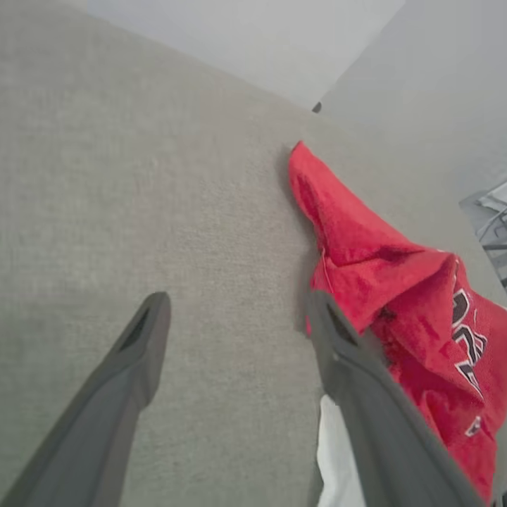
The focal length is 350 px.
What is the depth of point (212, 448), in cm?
18.7
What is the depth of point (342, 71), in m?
0.660
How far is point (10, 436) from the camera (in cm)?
14.4
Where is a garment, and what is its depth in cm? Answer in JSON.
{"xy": [450, 335], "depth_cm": 24.7}
